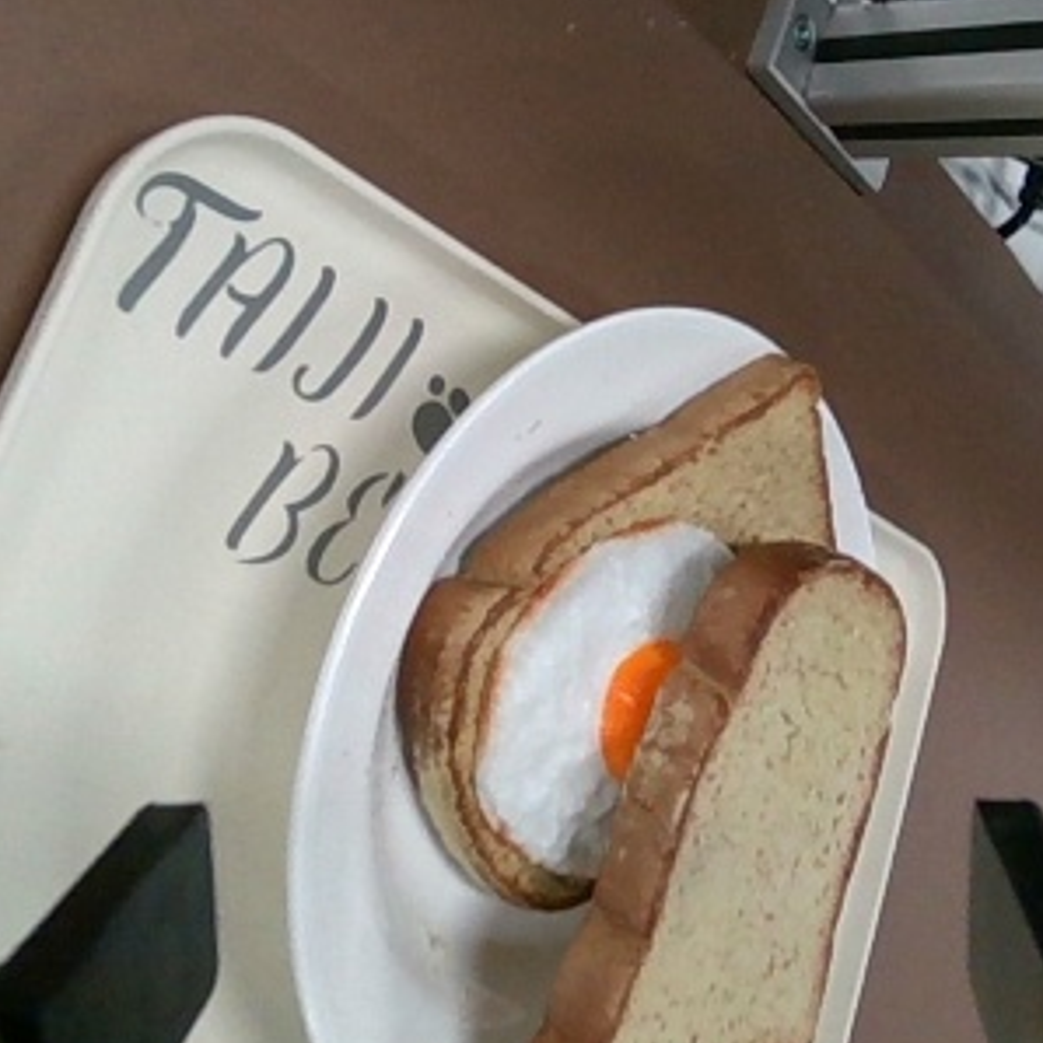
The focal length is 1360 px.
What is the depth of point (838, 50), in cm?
44.1
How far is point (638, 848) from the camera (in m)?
0.315
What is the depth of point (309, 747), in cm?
26.8
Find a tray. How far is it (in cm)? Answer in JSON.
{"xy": [253, 344], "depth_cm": 29.3}
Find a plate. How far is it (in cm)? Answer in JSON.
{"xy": [425, 974], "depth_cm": 33.9}
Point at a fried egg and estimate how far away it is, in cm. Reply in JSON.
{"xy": [586, 659], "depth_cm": 32.9}
